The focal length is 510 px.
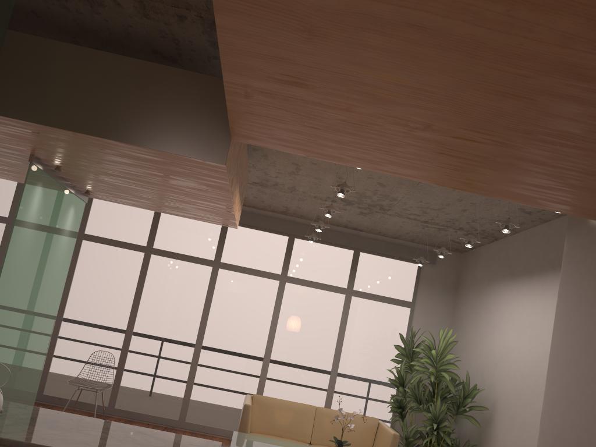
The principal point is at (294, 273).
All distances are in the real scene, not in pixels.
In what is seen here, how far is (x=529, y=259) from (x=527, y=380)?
139 centimetres

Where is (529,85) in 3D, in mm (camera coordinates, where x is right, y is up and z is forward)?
(948, 754, 2066)

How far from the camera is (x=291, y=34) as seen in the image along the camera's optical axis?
2046 mm

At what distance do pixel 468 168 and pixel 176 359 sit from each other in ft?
18.2

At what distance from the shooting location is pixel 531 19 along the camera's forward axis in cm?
169

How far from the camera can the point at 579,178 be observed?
2853 millimetres

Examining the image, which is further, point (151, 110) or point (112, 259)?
point (112, 259)

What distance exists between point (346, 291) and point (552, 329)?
3.19 m

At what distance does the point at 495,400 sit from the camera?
5.98 meters

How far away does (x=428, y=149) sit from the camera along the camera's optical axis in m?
2.88

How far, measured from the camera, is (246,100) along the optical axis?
2732 mm

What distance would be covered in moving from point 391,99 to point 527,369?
4060 mm

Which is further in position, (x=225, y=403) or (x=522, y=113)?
(x=225, y=403)

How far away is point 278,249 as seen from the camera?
25.5 ft

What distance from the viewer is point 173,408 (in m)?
7.40

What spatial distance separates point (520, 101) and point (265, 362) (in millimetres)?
5908

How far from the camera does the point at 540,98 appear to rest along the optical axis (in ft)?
7.03

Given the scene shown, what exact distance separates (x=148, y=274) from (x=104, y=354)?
4.27 ft

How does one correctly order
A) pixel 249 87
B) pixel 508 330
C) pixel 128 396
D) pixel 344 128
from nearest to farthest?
pixel 249 87, pixel 344 128, pixel 508 330, pixel 128 396

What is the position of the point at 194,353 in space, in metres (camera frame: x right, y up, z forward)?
(-1.46, -1.17, 7.50)

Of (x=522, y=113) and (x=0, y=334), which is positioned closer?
(x=522, y=113)

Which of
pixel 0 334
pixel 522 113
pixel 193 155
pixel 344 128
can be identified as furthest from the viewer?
pixel 0 334

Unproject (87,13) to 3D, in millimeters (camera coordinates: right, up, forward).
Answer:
(-1337, 1685, 3326)
